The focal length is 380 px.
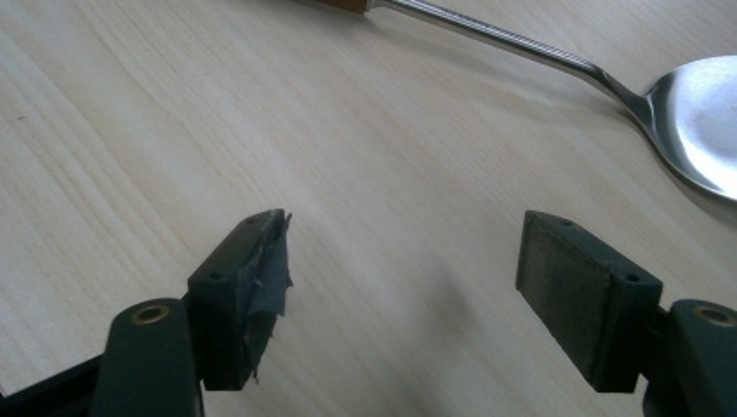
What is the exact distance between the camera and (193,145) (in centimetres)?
12.7

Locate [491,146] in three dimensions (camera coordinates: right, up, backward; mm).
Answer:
(49, 24, -151)

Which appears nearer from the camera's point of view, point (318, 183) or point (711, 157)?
point (318, 183)

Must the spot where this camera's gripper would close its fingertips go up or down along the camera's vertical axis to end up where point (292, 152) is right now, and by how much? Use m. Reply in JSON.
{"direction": "up", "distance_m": 0.026}

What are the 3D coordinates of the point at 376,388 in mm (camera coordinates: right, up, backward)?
(3, -54, -112)

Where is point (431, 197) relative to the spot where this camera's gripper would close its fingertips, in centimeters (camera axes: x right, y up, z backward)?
(1.4, 1.1, -2.6)

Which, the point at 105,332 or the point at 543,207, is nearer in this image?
the point at 105,332

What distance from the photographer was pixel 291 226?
125mm

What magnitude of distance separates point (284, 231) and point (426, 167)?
0.229ft

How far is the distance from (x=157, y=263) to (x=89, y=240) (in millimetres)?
21

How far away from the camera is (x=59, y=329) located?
4.02 inches

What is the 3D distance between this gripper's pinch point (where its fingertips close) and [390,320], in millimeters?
30

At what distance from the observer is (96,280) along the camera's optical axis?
10.8 centimetres

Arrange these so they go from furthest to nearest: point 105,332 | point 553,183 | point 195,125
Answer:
point 553,183 → point 195,125 → point 105,332

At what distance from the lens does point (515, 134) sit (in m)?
0.155

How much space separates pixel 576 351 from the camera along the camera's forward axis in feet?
0.249

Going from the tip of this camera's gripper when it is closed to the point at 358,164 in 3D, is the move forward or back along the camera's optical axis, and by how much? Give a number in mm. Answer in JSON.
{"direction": "forward", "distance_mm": 24}

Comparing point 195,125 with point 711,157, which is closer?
point 195,125

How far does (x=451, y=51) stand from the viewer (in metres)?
0.164

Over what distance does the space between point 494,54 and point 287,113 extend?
0.097m

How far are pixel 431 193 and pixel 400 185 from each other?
12 millimetres

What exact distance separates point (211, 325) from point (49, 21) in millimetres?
139

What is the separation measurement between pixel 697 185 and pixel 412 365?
0.147 metres

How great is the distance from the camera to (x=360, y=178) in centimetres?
13.5

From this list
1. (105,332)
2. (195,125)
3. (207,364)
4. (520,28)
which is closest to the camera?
(207,364)

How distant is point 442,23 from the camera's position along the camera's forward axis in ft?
0.517

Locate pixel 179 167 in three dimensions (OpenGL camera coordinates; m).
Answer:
(-0.062, 0.013, -0.124)
